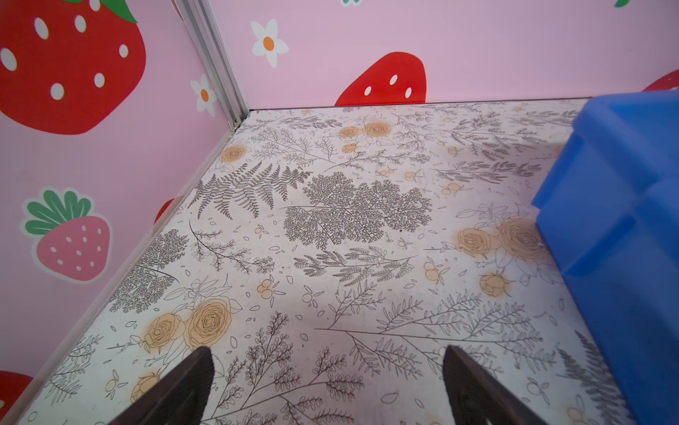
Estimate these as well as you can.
how far away is the surface at (189, 378) from the camera in this shot
In inches, please.
=> 3.0 inches.
Is the surface at (345, 343) at a shallower depth than the surface at (443, 196)?
=> Yes
What's the depth to the surface at (367, 355) in inches?
=> Somewhere near 6.6 inches.
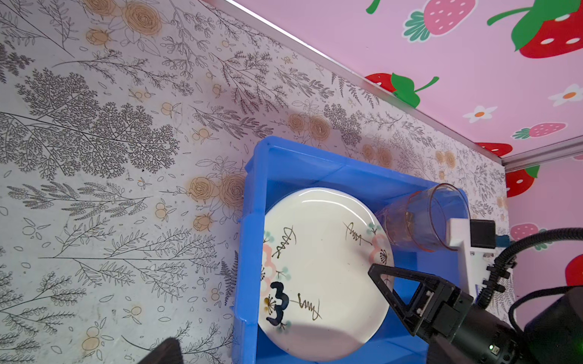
how far away is the blue bin at (253, 243) from the camera in this shot
In inches, please.
=> 9.2 inches.
Is the surface at (58, 302) at a shallower depth than the surface at (266, 112)?
=> Yes
What's the depth to the white plate at (323, 275) in inches?
=> Somewhere near 13.1 inches.
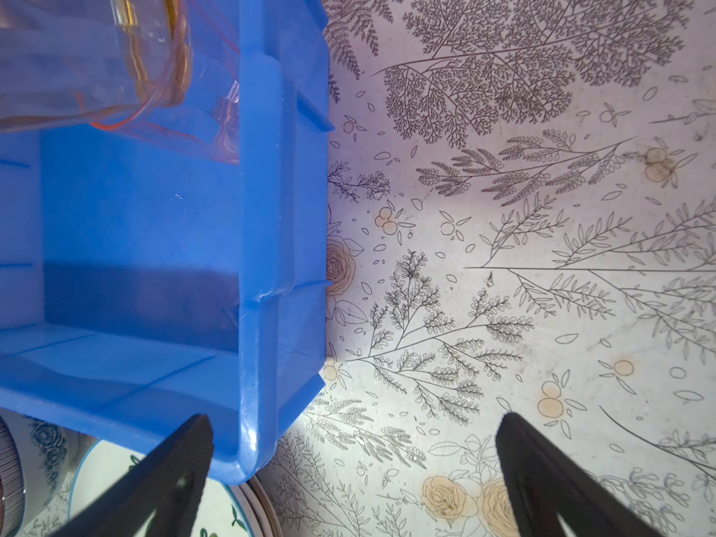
how far away is the blue-white bowl at (47, 446) from the camera in this shot
In inches, please.
=> 11.0 inches.
Is the surface at (56, 298) at a shallower depth than the surface at (343, 46)?
=> No
What's the depth to the surface at (704, 27) in inches?
=> Somewhere near 5.8 inches.
